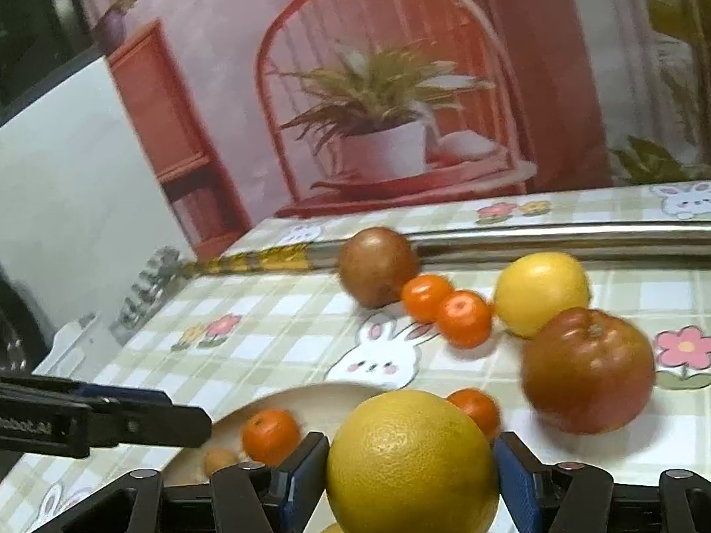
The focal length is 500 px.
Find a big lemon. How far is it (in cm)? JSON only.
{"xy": [410, 466], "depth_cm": 11.8}
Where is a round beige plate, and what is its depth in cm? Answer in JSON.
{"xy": [319, 406], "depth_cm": 29.8}
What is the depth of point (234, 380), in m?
0.39
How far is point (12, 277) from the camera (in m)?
1.21
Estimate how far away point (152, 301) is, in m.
0.66
